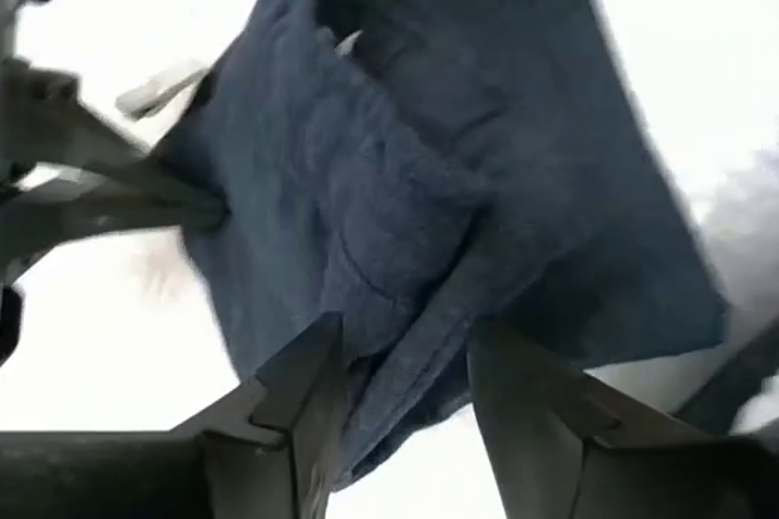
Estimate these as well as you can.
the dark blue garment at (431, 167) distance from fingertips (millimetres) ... 45
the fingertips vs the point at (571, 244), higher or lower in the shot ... lower
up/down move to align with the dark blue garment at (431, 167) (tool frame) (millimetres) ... up: 33
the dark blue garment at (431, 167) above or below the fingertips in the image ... above
